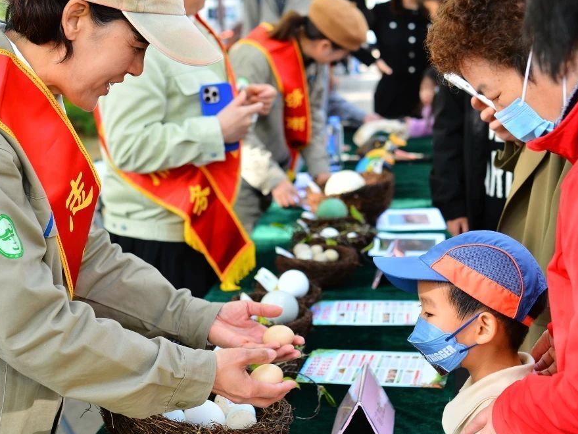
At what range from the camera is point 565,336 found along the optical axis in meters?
1.27

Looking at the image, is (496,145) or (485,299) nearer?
(485,299)

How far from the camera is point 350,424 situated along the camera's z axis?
1922 mm

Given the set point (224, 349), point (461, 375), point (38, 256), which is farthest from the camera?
point (461, 375)

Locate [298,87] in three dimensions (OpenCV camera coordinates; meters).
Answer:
(0.05, -0.68, 3.98)

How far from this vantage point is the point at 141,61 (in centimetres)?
165

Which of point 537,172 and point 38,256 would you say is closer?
point 38,256

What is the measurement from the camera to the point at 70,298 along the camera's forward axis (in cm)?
163

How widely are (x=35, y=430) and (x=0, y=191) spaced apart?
0.52 meters

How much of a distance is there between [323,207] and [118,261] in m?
1.74

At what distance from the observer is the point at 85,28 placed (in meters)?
1.55

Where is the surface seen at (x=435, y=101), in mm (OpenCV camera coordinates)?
(770, -604, 3949)

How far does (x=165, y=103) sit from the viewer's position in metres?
2.91

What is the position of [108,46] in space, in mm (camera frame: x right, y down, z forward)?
(-372, -351, 1569)

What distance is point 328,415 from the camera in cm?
204

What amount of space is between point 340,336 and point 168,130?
1004mm

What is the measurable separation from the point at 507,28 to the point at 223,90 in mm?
1694

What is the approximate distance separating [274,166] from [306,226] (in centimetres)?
52

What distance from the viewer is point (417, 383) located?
216 centimetres

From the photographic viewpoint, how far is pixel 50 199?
60.9 inches

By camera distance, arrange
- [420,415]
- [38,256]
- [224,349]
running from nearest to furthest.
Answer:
1. [38,256]
2. [224,349]
3. [420,415]

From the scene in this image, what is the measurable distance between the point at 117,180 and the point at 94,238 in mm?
1135
